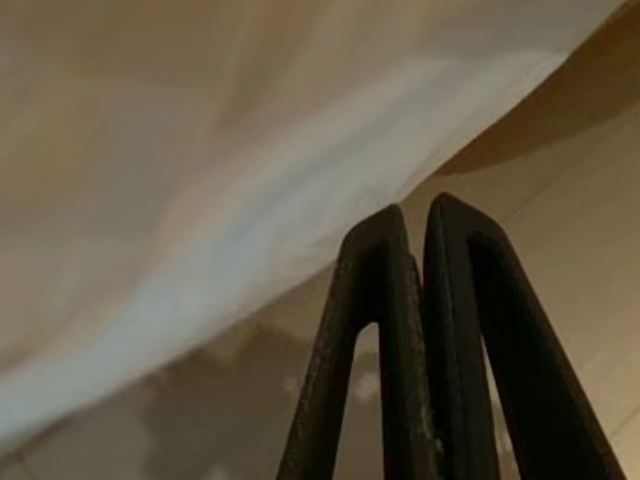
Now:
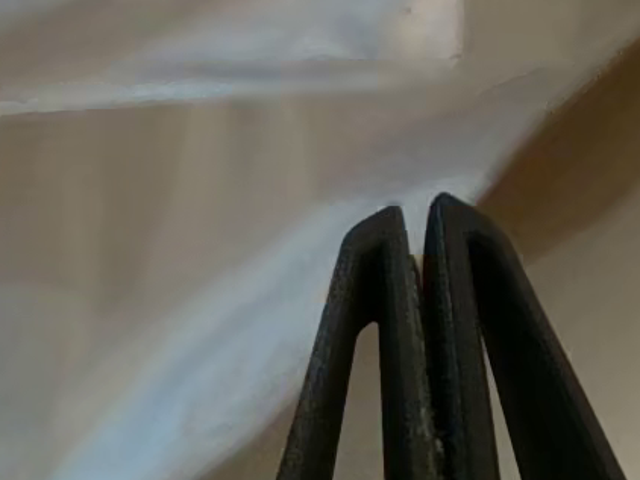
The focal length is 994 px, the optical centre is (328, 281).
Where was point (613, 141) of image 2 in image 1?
[639, 41]
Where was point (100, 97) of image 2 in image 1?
out of view
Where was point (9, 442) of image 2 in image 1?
[124, 241]
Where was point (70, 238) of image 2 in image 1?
[232, 52]
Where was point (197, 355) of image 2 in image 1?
[288, 185]
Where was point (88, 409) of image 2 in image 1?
[187, 221]
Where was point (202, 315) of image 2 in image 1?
[298, 148]
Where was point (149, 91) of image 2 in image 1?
out of view
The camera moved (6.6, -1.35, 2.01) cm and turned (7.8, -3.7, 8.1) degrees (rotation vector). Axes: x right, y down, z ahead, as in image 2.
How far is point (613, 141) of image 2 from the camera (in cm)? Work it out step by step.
In image 1: (639, 41)
Lens distortion: small
Corrected for the turn = (639, 41) rotated by (-7.8, 3.7, -8.1) degrees = (674, 131)
Disparity in x = 674 - 613 = 61 px
Pixels from centre = 674 - 328 = 346 px
Depth = (focal length * move right - pixels from centre * move ahead) / disparity = (994 * 6.6 - 346 * 2.01) / 61 = (6560.4 - 695.46) / 61 = 5864.94 / 61 = 96.1 cm
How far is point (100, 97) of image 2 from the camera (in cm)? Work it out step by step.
In image 1: out of view, so can't triangulate
Depth by eye ≈ 20.1 cm
